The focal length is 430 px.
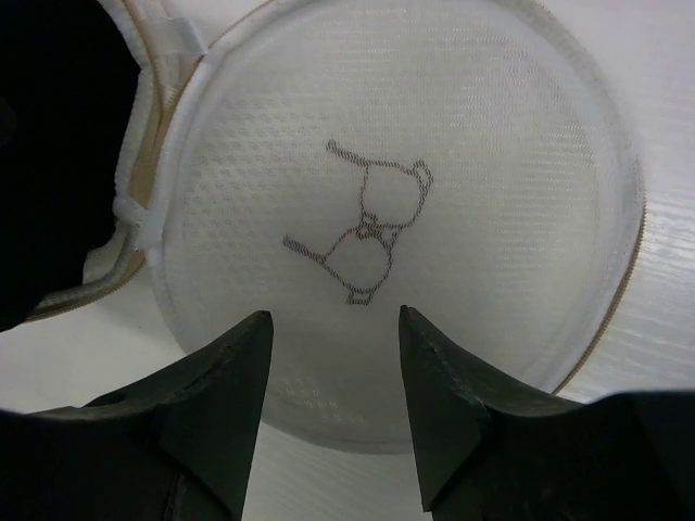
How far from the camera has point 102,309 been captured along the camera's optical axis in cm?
22.3

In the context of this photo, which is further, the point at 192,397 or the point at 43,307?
the point at 43,307

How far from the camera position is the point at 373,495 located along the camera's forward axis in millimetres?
174

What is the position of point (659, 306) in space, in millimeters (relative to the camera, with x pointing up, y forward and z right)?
(-14, 137, 100)

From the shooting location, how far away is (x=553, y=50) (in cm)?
13.4

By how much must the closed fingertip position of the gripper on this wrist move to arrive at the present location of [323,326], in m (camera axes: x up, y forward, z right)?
(-0.003, 0.006, -0.004)

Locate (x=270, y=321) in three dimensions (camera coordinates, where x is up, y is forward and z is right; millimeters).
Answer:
(-19, 139, -26)

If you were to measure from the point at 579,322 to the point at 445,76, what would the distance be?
0.09 metres

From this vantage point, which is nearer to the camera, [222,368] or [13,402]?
[222,368]

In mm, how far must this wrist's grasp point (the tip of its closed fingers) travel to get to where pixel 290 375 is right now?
29

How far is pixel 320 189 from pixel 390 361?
0.07 meters

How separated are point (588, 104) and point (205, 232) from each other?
13.2cm

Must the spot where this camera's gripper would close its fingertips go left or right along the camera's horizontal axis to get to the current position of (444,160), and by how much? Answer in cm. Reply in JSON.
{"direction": "right", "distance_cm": 3.6}

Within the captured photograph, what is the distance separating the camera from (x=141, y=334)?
0.702 ft

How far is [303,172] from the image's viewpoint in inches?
5.73

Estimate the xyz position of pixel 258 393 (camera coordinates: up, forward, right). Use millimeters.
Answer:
(-37, 124, -26)

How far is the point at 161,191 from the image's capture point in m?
0.14

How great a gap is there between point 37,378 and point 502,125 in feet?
0.90

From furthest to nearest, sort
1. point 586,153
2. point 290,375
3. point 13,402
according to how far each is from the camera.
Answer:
point 13,402, point 290,375, point 586,153

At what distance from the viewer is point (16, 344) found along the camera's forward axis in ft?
0.81

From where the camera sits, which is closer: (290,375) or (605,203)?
(605,203)

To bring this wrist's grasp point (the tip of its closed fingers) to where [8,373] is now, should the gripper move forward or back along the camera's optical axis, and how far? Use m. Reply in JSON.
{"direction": "forward", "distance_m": 0.101}

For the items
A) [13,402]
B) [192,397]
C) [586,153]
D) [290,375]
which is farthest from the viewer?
[13,402]

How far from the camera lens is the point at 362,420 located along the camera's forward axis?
15.7cm

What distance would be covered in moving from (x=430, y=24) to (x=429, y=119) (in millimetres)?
29

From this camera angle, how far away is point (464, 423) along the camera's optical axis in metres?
0.06

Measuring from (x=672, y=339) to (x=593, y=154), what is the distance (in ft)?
0.21
